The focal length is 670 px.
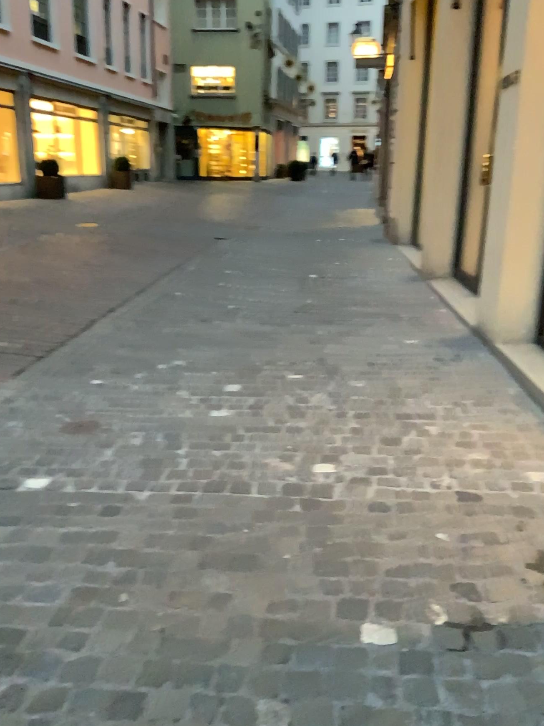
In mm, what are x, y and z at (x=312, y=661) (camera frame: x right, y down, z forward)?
(106, 775, 1737)

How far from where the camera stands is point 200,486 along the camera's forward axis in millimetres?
2690

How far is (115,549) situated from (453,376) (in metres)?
2.40

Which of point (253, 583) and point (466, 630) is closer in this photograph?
point (466, 630)

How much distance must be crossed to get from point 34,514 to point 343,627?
1.28 metres

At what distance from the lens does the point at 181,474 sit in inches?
110

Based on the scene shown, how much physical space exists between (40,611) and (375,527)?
1.14m

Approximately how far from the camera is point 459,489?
264cm

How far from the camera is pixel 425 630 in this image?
1.85 metres

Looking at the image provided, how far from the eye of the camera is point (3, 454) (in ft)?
10.0

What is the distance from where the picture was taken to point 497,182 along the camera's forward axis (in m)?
4.27

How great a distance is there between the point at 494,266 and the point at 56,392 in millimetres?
2825

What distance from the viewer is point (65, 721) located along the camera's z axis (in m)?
1.57

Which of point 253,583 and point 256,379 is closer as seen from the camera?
point 253,583

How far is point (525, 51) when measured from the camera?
3924 mm

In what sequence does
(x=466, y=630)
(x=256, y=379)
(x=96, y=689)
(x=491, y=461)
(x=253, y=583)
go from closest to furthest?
1. (x=96, y=689)
2. (x=466, y=630)
3. (x=253, y=583)
4. (x=491, y=461)
5. (x=256, y=379)

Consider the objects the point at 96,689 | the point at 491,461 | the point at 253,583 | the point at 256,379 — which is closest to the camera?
the point at 96,689

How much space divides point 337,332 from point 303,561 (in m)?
2.96

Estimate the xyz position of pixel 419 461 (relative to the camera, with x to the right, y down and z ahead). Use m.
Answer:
(0.64, 0.42, 2.89)

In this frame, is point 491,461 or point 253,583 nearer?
point 253,583

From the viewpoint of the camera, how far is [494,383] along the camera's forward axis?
3845mm

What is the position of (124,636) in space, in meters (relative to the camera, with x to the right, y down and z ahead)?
(-0.40, 0.75, 1.84)

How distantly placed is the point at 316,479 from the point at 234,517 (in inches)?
17.1
